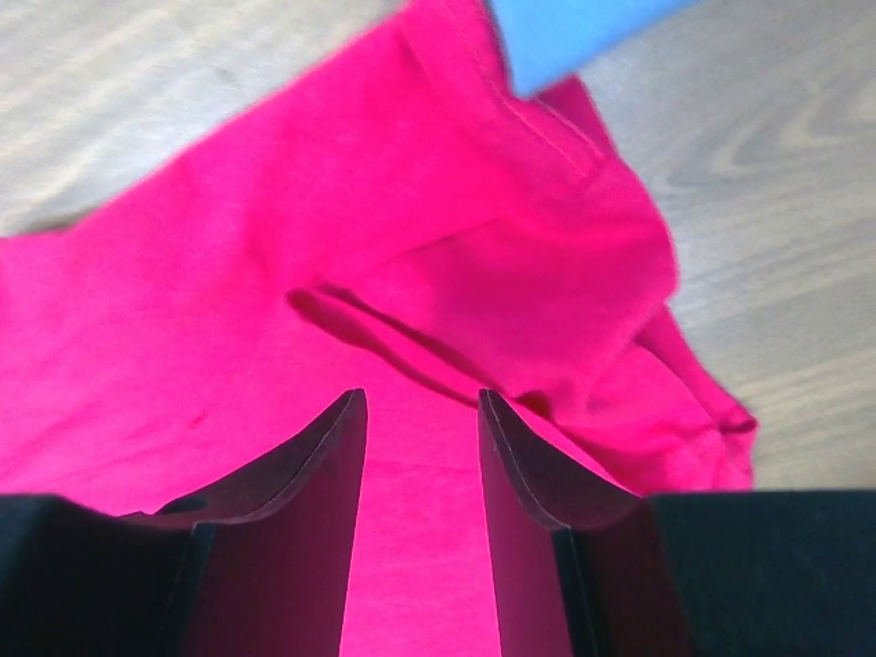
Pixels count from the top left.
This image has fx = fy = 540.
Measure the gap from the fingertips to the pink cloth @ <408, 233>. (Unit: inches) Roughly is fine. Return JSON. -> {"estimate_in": 3}
